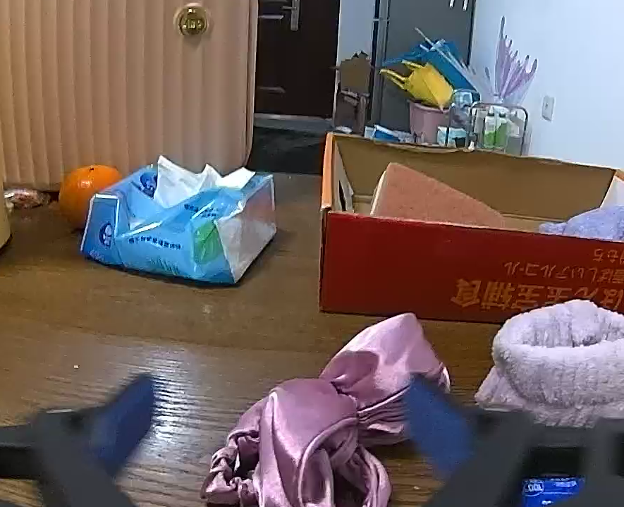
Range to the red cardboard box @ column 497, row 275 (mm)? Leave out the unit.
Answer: 326
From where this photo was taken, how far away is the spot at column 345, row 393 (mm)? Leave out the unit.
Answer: 218
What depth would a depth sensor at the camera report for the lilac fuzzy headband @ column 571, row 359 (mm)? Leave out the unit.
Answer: 229
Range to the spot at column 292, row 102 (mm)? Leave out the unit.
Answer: 4709
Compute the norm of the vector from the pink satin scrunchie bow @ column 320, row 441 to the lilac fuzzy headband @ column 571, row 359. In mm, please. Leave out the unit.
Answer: 133
